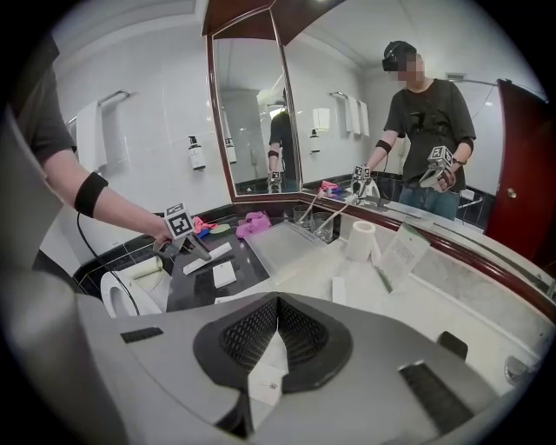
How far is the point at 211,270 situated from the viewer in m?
0.390

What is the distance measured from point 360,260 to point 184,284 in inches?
21.23

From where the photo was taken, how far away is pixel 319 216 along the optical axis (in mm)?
460

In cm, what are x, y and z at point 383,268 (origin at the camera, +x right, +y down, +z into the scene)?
(26.3, 10.9, 27.3)

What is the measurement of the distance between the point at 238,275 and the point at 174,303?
0.209 metres

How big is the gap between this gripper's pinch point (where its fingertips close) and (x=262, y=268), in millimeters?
287

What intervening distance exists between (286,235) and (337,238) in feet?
0.631

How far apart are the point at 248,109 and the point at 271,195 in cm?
60.3

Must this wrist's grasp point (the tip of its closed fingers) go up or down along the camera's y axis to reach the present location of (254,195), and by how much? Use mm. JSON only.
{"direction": "up", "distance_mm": 206}

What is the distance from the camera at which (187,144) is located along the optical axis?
50.3cm

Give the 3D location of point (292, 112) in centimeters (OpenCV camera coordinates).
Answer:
(8.0, -72.9, 69.1)

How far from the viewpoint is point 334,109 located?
0.856 m

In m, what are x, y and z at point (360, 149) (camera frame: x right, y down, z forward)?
(0.901, -0.839, 1.204)

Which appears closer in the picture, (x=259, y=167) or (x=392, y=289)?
(x=392, y=289)

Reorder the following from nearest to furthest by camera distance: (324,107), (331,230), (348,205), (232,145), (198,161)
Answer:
(348,205), (331,230), (198,161), (232,145), (324,107)

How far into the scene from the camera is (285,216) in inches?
26.45

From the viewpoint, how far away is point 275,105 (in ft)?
2.307

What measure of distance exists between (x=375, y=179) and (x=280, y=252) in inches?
68.14

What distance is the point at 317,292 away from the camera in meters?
0.284

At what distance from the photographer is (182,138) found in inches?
19.01

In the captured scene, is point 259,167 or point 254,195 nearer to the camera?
point 254,195

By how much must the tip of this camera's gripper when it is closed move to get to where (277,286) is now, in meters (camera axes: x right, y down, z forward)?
(0.001, 0.104, 0.210)

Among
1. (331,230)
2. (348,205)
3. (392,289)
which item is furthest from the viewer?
(331,230)

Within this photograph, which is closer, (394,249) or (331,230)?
(394,249)

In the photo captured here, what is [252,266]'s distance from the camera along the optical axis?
0.394 m

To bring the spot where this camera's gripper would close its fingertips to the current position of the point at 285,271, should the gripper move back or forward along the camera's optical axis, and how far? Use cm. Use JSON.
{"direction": "forward", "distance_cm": 20.2}

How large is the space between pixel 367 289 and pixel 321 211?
0.308m
